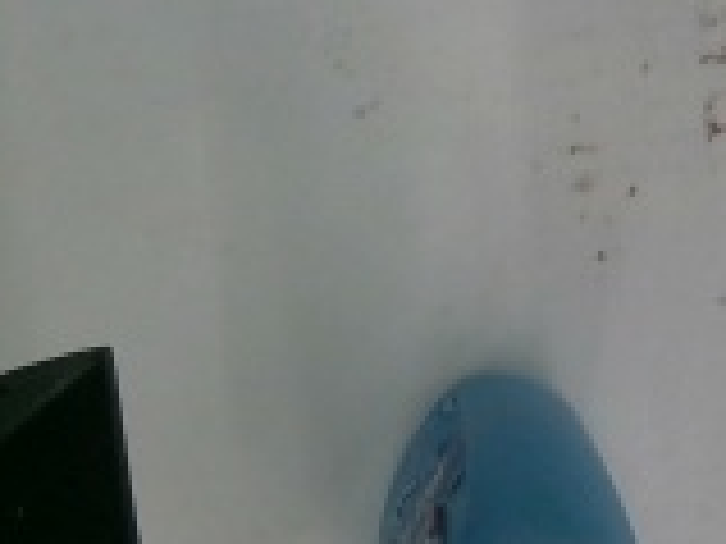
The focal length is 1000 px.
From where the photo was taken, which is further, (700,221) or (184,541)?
(184,541)

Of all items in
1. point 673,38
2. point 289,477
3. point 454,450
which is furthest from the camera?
point 289,477

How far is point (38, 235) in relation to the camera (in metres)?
0.312

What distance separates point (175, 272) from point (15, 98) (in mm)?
67

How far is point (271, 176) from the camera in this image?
1.000 ft

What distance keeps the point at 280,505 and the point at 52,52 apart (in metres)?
0.149

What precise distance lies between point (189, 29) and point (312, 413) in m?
0.119

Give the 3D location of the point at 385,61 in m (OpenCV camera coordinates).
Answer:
(0.008, -0.062, 0.299)

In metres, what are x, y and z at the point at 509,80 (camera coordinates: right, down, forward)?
(0.044, -0.057, 0.296)

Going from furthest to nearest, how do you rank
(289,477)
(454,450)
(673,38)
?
1. (289,477)
2. (673,38)
3. (454,450)

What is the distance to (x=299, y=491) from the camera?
31.2 cm

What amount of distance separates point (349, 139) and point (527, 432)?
0.347 feet

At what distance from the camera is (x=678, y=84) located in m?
0.291

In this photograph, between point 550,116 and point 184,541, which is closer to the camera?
point 550,116

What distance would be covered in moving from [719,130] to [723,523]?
124 mm

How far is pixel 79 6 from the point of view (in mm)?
306

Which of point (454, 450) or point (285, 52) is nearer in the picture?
point (454, 450)

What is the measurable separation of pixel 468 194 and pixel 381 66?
0.045 metres

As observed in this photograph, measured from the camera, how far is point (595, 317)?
299 millimetres

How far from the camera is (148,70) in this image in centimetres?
30.6

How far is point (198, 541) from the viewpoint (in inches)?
12.42

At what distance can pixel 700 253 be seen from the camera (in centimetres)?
29.5

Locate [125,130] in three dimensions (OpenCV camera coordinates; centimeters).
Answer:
(-6.7, -4.1, 30.8)
